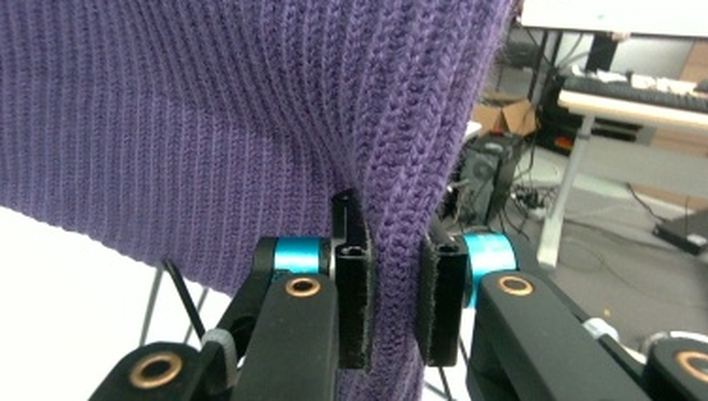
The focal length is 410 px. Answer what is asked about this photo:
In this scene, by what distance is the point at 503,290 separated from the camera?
2.78 inches

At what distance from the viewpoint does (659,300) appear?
1.419 metres

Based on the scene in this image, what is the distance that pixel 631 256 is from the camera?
1651 mm

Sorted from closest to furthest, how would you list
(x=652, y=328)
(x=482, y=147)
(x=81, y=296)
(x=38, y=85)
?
(x=38, y=85)
(x=81, y=296)
(x=652, y=328)
(x=482, y=147)

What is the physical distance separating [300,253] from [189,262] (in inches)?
3.94

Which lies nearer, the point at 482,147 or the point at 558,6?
the point at 558,6

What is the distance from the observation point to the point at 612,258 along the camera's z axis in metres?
1.625

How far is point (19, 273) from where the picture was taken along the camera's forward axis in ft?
1.273

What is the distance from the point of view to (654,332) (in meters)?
1.284

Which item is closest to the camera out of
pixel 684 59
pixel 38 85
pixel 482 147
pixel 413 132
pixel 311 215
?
pixel 413 132

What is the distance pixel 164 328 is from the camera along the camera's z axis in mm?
342

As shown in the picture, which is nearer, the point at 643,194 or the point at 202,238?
the point at 202,238

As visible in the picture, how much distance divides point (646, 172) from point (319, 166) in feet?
5.841

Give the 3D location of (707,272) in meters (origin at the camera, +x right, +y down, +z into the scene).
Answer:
(1.340, 0.273, 1.585)

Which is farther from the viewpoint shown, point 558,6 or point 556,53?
point 556,53

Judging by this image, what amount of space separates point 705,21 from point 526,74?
1650 mm

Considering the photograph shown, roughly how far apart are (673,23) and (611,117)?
1.385ft

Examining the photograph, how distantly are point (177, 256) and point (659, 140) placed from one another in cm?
246.0

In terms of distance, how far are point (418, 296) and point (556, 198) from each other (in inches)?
70.65

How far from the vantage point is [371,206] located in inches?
3.58

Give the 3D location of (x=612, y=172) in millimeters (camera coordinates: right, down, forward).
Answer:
(988, -107, 1588)

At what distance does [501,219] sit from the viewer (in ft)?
6.009

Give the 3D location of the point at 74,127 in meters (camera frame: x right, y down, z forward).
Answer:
(-0.116, -0.030, 0.165)
